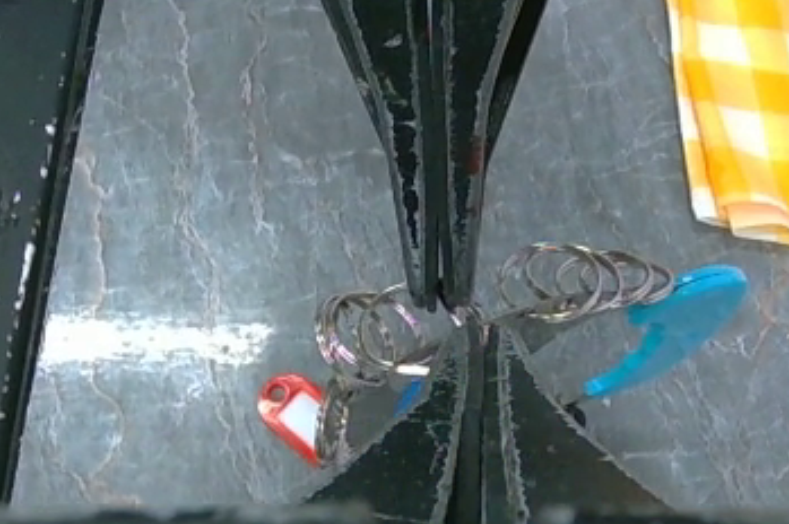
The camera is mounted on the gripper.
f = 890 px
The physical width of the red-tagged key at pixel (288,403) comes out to 22 mm.
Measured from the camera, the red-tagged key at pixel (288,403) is 330 mm away.
